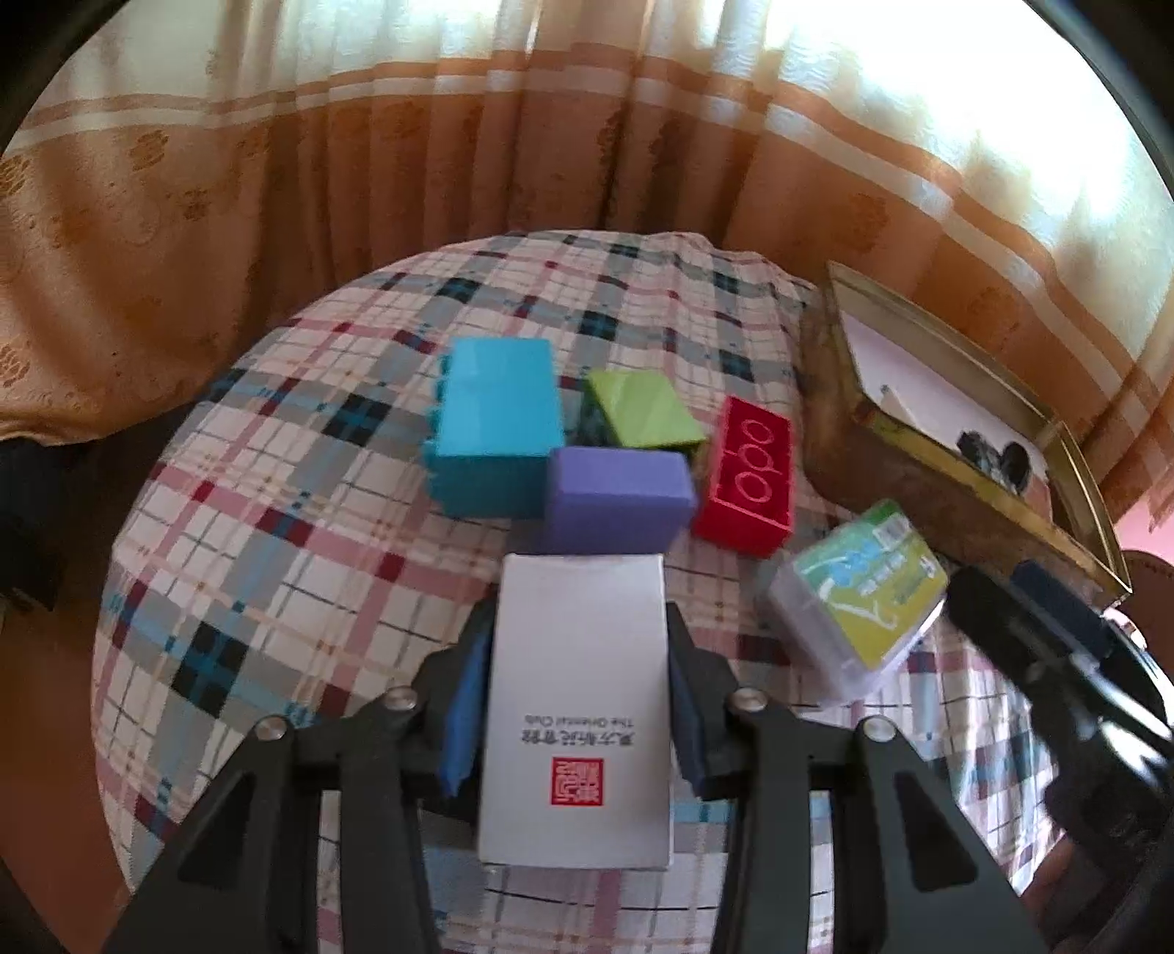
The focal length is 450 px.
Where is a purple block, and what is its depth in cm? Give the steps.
Position in the image: (621, 500)
Endpoints: (545, 500), (694, 506)
Span in pixels = sqrt((694 - 545)^2 + (506 - 500)^2) = 149 px
Actual span ≈ 4.0 cm
Depth = focal length * actual span / span in pixels = 450 * 4.0 / 149 = 12.1 cm
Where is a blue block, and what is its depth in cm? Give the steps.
Position in the image: (496, 434)
Endpoints: (431, 425), (564, 432)
Span in pixels = sqrt((564 - 431)^2 + (432 - 425)^2) = 133 px
Actual span ≈ 4.1 cm
Depth = focal length * actual span / span in pixels = 450 * 4.1 / 133 = 13.9 cm
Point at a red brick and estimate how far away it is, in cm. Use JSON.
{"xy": [749, 478], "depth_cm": 15.1}
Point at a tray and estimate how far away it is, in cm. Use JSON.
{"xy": [947, 470], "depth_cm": 14.2}
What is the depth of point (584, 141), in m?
0.39
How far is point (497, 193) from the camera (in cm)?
51.6
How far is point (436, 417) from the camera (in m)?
0.14
